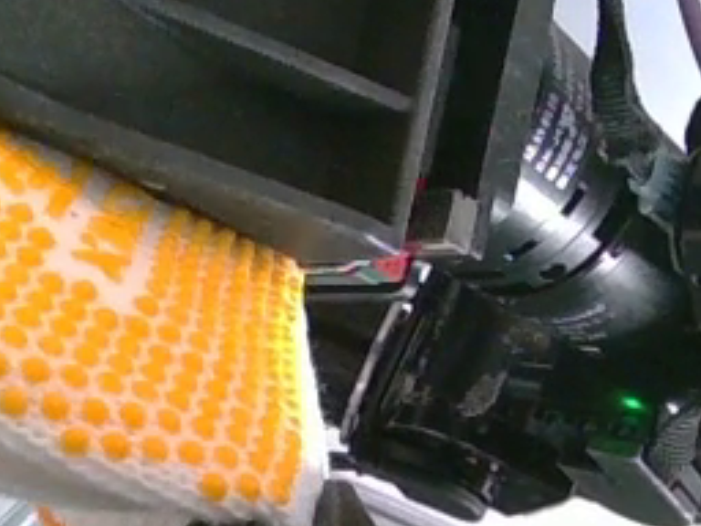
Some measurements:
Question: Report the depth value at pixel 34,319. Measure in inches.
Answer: 4.7

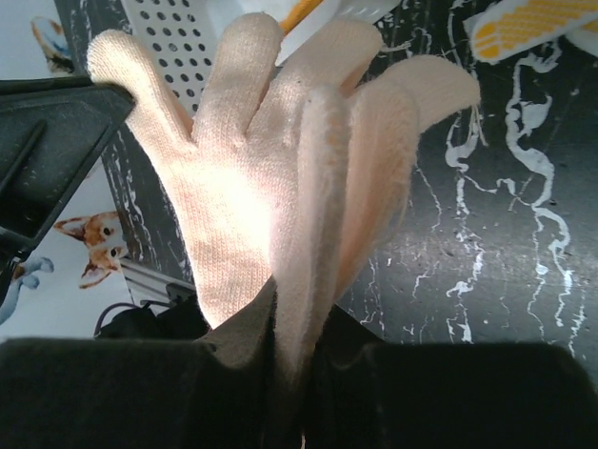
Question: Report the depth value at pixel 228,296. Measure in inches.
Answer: 6.5

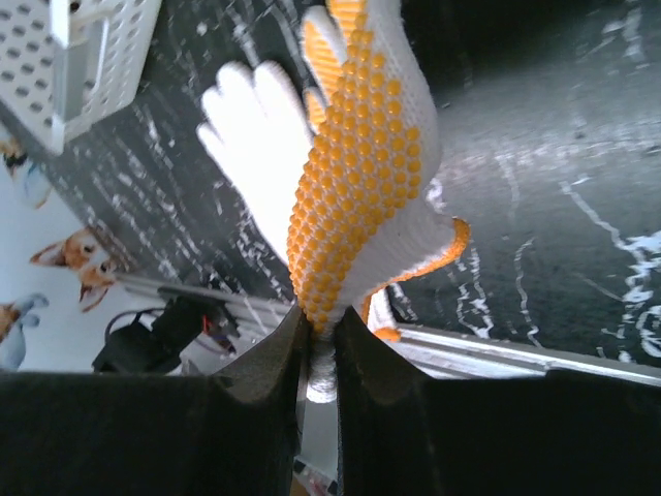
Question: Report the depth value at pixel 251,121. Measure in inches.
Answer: 11.1

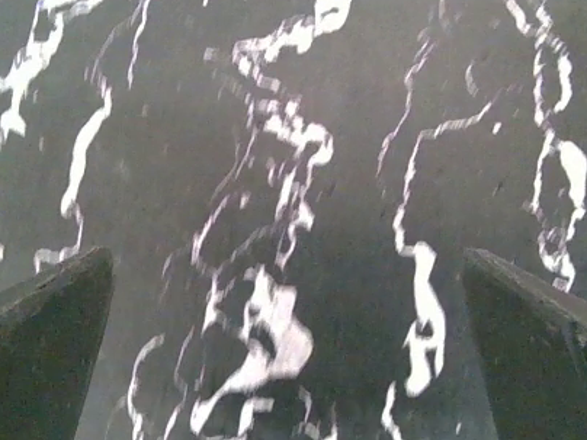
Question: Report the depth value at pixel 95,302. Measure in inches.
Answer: 5.4

